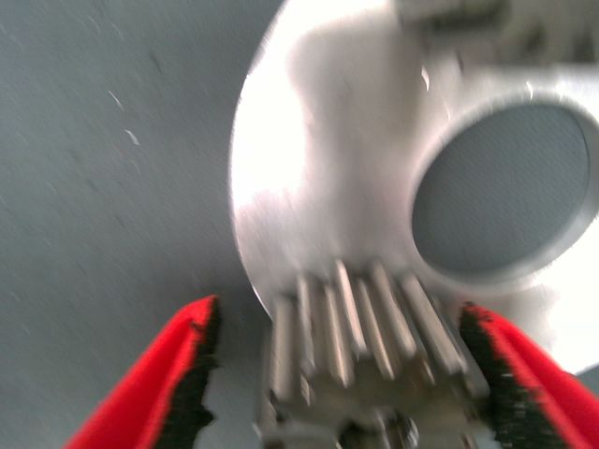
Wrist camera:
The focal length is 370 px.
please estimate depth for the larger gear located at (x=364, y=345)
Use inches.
2.9in
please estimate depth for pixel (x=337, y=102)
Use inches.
3.2in
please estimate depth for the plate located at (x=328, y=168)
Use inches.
3.4in
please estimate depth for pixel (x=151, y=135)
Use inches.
3.4in
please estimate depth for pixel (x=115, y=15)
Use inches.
3.0in
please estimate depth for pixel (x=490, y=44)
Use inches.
3.1in
